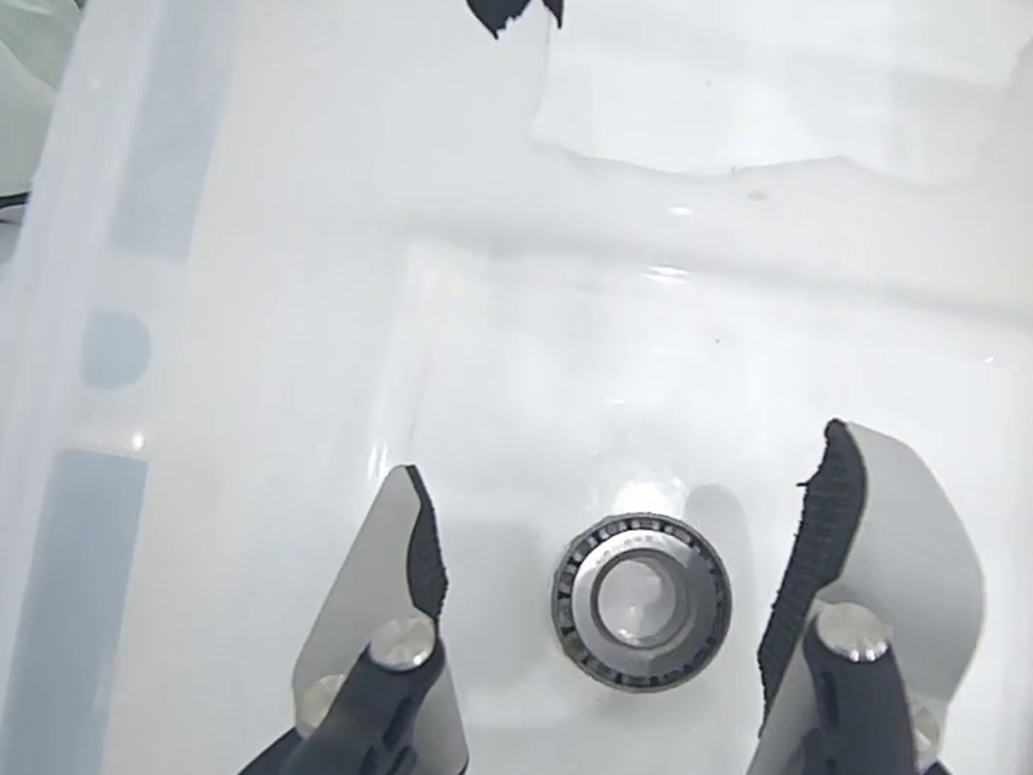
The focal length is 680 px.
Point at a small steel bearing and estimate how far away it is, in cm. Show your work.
Location: (640, 603)
Opposite edges: (554, 602), (729, 602)
Span in the image = 729 - 554 = 175 px
True span ≈ 3.7 cm
Depth = focal length × true span / span in the image = 680 × 3.7 / 175 = 14.4 cm
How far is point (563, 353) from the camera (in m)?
0.163
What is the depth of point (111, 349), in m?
0.073
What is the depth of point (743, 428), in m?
0.163
